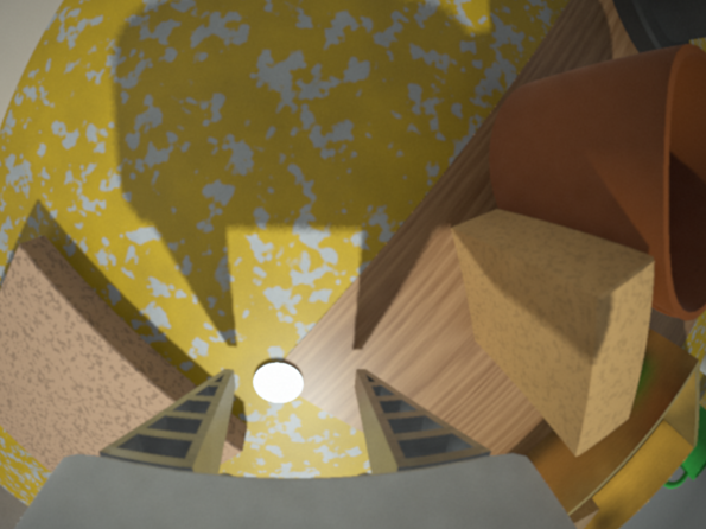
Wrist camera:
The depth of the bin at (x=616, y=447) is 0.155 metres.
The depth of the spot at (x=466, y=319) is 0.164 metres.
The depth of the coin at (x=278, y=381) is 0.156 metres.
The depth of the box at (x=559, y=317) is 0.084 metres.
